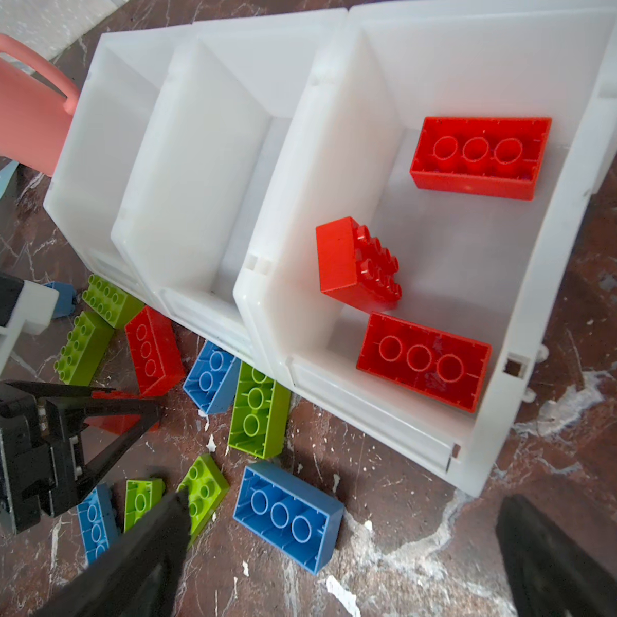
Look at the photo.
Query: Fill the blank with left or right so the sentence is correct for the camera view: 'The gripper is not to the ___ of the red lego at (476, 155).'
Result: right
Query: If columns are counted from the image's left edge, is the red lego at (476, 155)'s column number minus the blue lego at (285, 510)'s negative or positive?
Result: positive
